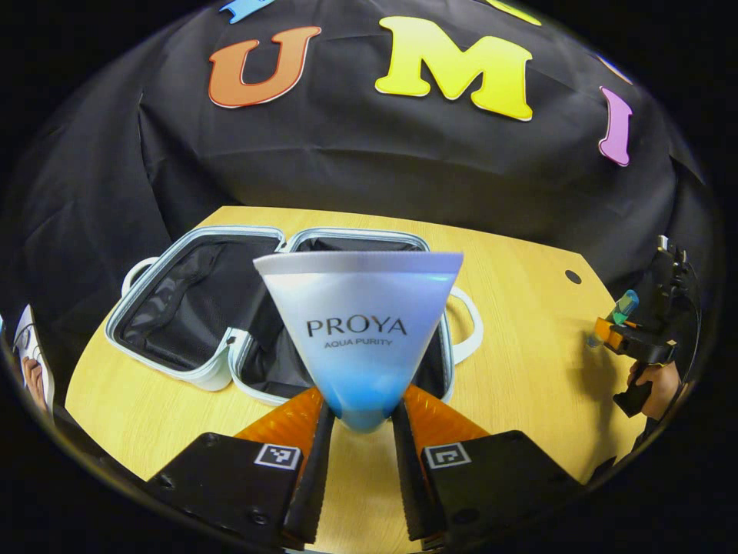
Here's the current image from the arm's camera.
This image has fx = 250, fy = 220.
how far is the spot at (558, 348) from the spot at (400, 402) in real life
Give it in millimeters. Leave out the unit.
366
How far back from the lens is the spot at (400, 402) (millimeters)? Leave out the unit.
112
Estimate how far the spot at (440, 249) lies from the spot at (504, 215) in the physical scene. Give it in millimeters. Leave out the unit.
224
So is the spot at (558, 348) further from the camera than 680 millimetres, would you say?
Nope
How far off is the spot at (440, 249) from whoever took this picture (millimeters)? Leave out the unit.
509
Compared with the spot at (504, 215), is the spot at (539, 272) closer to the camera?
Yep
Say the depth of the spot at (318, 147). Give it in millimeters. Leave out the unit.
484
